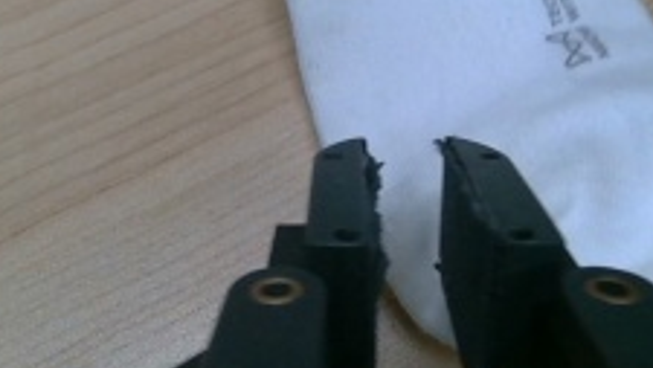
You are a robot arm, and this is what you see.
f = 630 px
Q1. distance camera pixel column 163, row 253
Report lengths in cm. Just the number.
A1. 12.6

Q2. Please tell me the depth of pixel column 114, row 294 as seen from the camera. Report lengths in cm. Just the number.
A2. 12.3

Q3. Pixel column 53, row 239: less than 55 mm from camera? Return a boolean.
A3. false

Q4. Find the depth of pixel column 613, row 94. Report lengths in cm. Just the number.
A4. 11.8

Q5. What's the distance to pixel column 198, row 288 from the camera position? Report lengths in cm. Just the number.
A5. 12.3

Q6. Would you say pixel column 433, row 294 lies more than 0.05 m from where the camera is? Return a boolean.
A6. true

